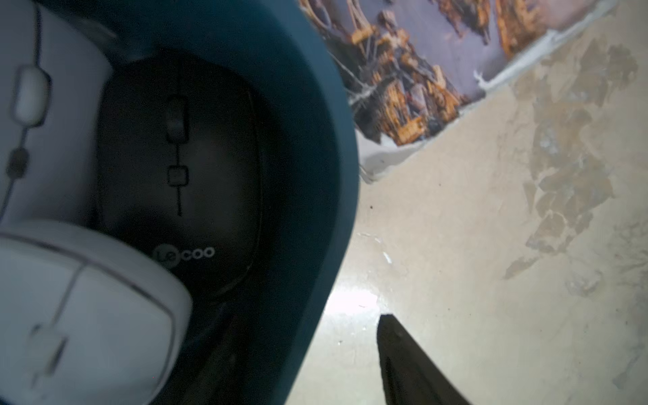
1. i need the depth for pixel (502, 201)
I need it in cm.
Roughly 15.8 centimetres
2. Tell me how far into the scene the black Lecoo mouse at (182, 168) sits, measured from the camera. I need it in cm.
Roughly 8.1 centimetres
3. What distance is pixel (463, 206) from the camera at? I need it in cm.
Roughly 15.0 centimetres
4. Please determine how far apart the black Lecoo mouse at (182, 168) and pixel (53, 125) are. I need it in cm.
Roughly 3.4 centimetres
